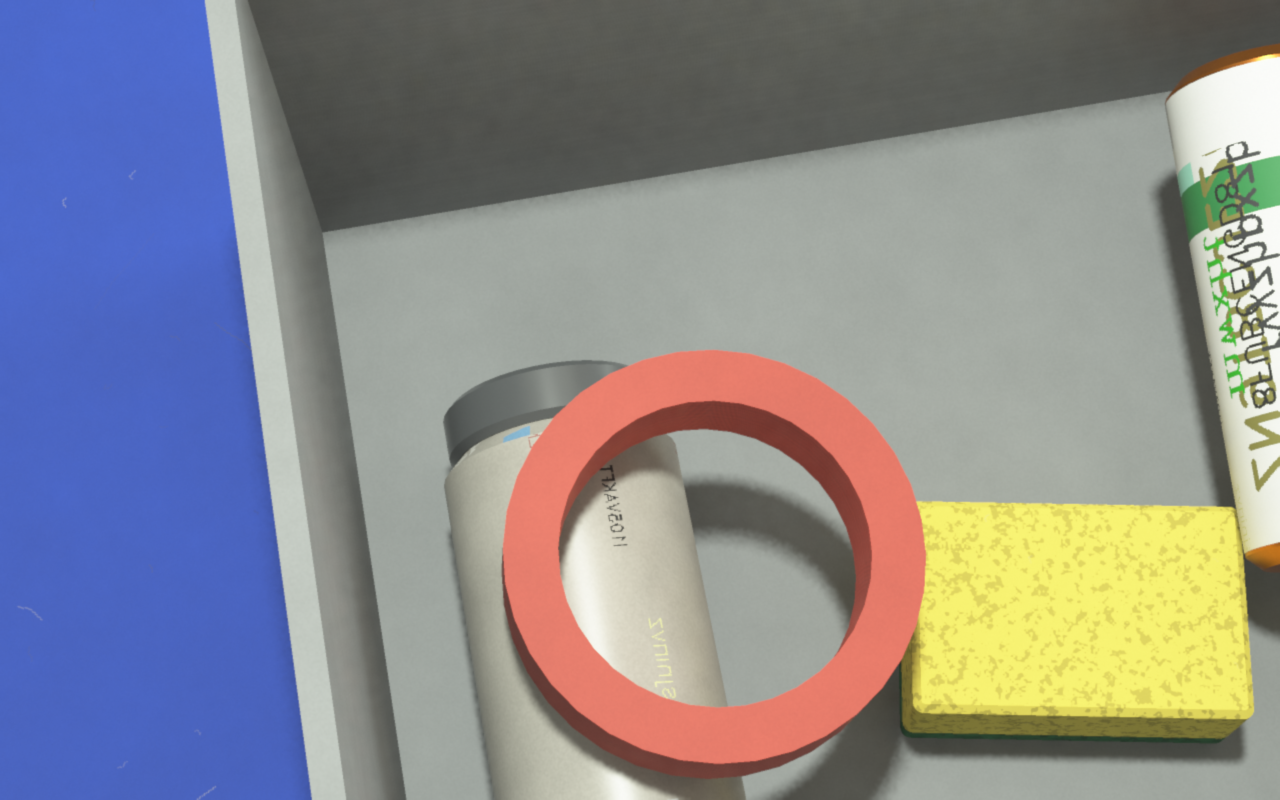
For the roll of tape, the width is 10.2 cm.
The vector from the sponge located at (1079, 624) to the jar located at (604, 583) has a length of 12.7 cm.
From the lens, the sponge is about 59.7 cm away.
